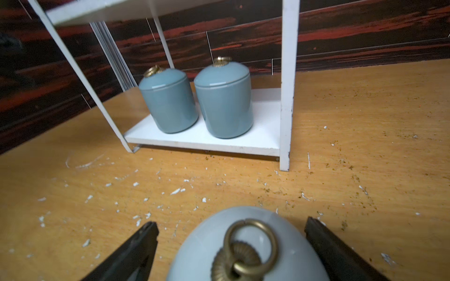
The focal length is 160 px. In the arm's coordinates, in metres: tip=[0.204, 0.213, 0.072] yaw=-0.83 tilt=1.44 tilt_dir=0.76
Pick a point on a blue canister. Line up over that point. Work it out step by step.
Blue canister: pixel (164, 87)
Spot straight below the gripper: (242, 276)
Error right in the image ≈ -0.087 m
Error up in the image ≈ 0.177 m
Image right, in the arm's axes = (cos(yaw), sin(yaw)) = (cos(-0.83), sin(-0.83)) = (0.675, -0.738)
Image up, in the arm's axes = (-sin(yaw), cos(yaw)) = (0.738, 0.675)
Move = error right × image right + error up × image up = -0.087 × (0.675, -0.738) + 0.177 × (0.738, 0.675) = (0.072, 0.184) m
Goal = tip + move = (0.204, 0.213) + (0.072, 0.184) = (0.276, 0.397) m
Length of the move = √(0.072² + 0.184²) = 0.198 m
Already lined up (within 0.02 m)? 0.198 ≥ 0.02, so no
